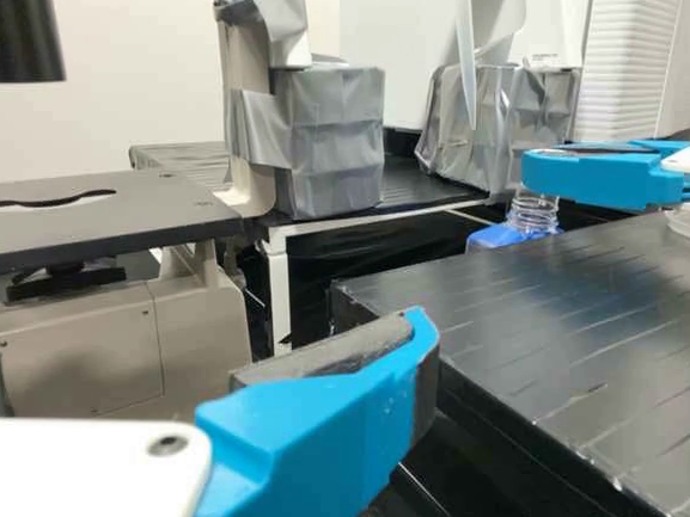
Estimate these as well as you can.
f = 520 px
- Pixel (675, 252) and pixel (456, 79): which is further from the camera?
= pixel (456, 79)
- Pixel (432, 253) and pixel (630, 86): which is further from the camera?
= pixel (432, 253)
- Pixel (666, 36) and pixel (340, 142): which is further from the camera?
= pixel (666, 36)
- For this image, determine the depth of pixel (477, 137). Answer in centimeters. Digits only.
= 48.4
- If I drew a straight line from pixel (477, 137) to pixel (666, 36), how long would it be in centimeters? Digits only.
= 24.5
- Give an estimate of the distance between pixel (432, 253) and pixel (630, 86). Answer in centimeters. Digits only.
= 37.3
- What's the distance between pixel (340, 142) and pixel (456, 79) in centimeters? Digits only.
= 18.3
